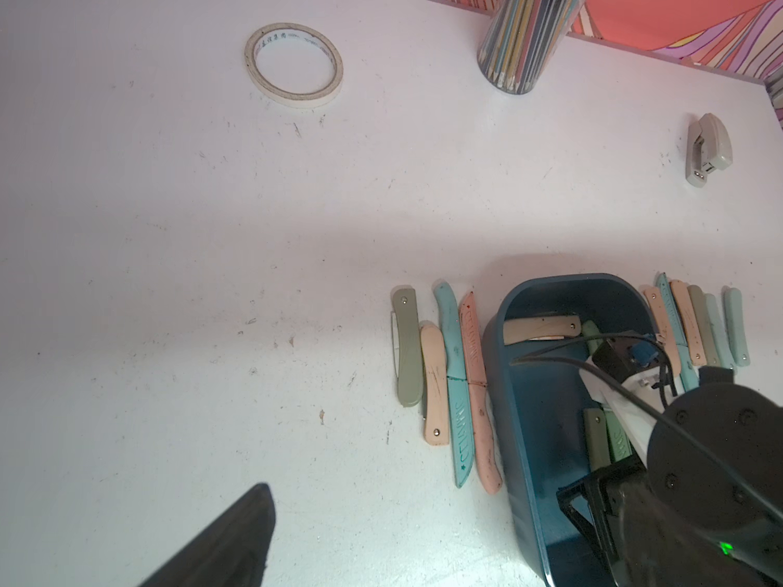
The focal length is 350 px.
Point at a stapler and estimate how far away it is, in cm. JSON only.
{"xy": [709, 148], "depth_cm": 47.8}
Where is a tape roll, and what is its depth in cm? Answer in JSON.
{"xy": [280, 31], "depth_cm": 35.6}
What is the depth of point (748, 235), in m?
0.501
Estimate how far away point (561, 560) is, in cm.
29.5
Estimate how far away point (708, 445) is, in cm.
15.2
